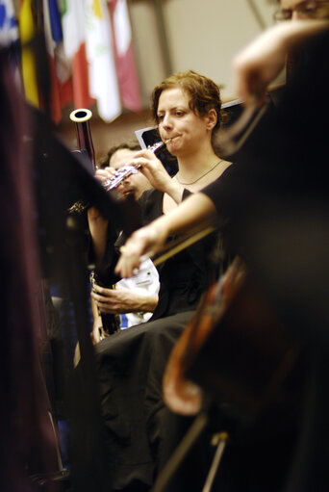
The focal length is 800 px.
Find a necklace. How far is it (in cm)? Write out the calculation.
Location: (201, 175)
Edge pixels: (180, 184), (222, 161)
Size in the image = sqrt((222 - 180)^2 + (184 - 161)^2) = 48 px
True size: about 13.0 cm
Depth = focal length * true size / size in the image = 800 * 13.0 / 48 = 216.7 cm
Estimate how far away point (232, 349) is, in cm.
140.7
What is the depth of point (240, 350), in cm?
141.1
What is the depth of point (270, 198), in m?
1.47
